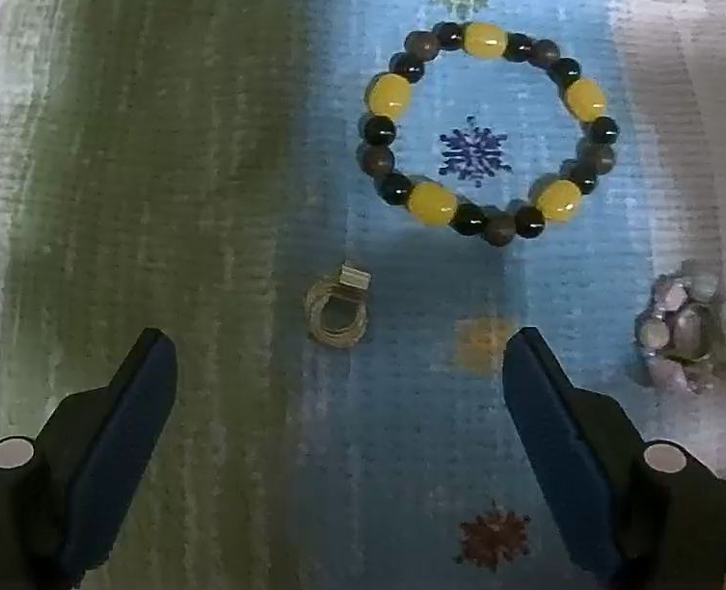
Please tell me the depth of pixel (159, 41) as seen from the camera. Use m. Digits only.
Answer:
0.169
If I'm looking through this camera, how far away is pixel (182, 70)? Use m. Digits only.
Answer:
0.169
Where along the depth axis is pixel (496, 64), counting from the camera? Use m. Digits only.
Answer:
0.180
What's the camera's distance to pixel (182, 534)? Use m. Digits only.
Answer:
0.147
Which one is less deep in the scene, pixel (683, 527) or pixel (518, 516)?
Answer:
pixel (683, 527)
In this picture, how far from the camera is pixel (302, 301)? Use m. Digits only.
Answer:
0.164
